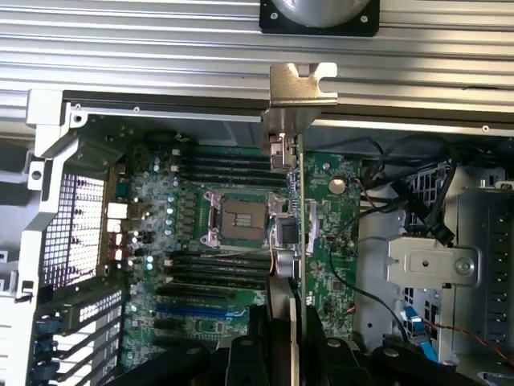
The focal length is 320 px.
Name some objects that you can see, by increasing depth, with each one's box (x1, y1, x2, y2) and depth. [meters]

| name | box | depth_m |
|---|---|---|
| black cable | [328, 199, 409, 342] | 0.328 |
| black cable | [385, 153, 446, 167] | 0.389 |
| black cable | [363, 158, 446, 190] | 0.399 |
| open metal computer case | [0, 0, 514, 386] | 0.439 |

